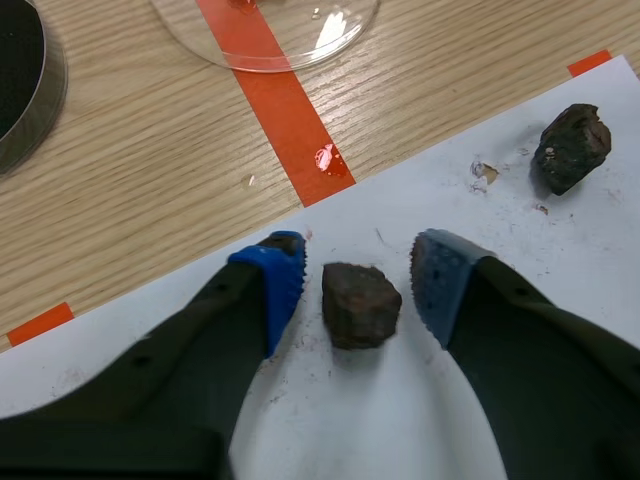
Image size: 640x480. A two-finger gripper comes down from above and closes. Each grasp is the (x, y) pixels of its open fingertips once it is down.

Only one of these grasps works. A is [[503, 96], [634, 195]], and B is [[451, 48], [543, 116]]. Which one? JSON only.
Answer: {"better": "A", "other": "finger_hits_object"}

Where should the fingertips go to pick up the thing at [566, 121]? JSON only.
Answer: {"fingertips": [[486, 103], [632, 214]]}

